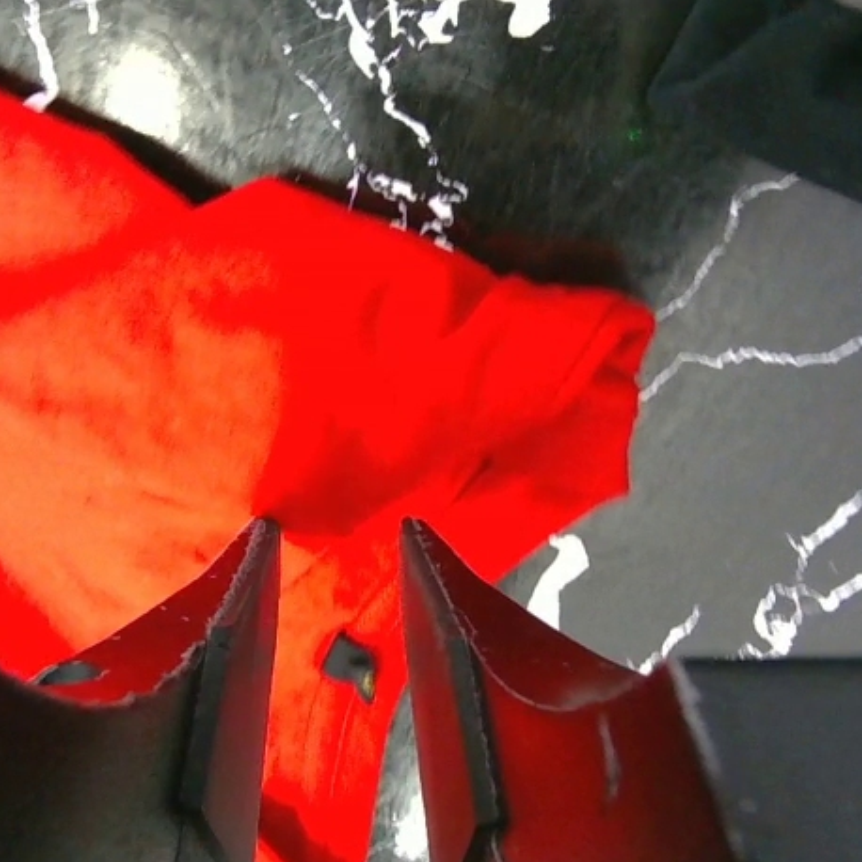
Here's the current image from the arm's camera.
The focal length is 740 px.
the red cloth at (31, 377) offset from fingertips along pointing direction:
3.0 cm
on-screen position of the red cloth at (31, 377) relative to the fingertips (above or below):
above
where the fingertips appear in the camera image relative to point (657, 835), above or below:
above
